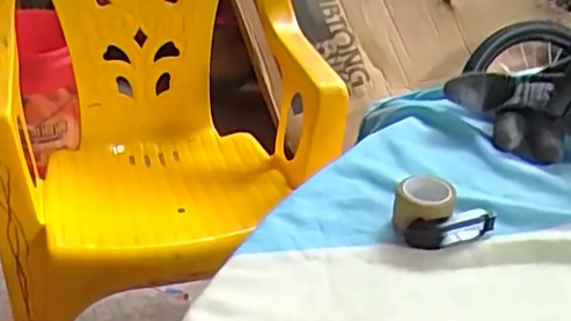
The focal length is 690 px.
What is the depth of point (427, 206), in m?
0.404
